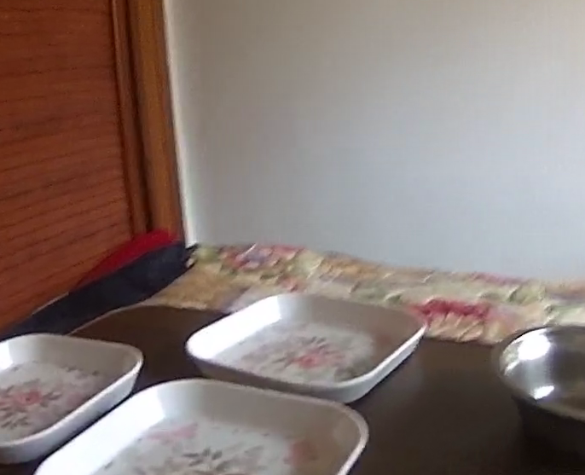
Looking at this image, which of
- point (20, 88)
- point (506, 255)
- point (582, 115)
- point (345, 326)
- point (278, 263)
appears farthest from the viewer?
point (506, 255)

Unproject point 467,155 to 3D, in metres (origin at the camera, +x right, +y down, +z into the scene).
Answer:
(0.592, -0.290, 2.103)

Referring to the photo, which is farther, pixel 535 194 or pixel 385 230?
pixel 385 230

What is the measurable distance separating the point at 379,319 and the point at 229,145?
6.597 feet

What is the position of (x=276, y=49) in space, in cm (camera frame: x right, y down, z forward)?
(-5.5, -69.9, 227.6)

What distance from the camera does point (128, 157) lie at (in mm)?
1411

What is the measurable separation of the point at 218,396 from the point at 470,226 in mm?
1903

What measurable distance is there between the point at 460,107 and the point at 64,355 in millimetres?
1860

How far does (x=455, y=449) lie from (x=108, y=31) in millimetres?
1269

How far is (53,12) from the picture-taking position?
1169 millimetres

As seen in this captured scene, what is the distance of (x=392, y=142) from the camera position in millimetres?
2194

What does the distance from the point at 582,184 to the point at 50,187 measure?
5.375ft

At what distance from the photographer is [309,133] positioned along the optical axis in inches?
90.62

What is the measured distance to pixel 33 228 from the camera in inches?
45.05

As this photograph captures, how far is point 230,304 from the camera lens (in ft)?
4.156

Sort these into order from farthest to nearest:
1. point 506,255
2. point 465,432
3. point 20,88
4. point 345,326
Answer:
point 506,255 → point 20,88 → point 345,326 → point 465,432

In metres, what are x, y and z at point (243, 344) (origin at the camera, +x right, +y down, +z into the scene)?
(-0.037, 0.081, 0.473)

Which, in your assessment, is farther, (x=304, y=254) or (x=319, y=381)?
(x=304, y=254)

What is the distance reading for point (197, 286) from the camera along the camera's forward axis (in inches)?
52.72

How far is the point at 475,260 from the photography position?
217.2 centimetres

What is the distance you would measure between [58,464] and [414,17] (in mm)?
2048

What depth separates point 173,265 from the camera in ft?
4.629

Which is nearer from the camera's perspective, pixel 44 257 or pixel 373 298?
pixel 44 257
